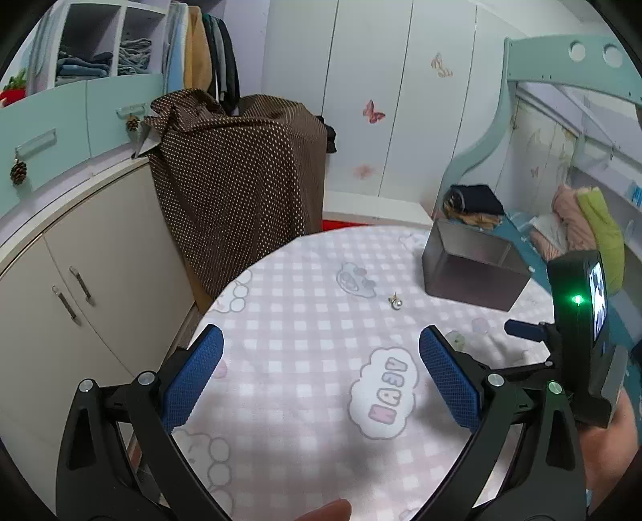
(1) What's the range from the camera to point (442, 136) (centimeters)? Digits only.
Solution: 116.8
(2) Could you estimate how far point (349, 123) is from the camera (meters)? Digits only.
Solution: 1.193
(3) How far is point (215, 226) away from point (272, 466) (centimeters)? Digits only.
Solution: 72.8
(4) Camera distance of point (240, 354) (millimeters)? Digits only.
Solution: 206
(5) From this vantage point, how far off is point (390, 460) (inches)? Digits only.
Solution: 5.3
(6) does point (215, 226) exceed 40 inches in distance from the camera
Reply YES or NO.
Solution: NO
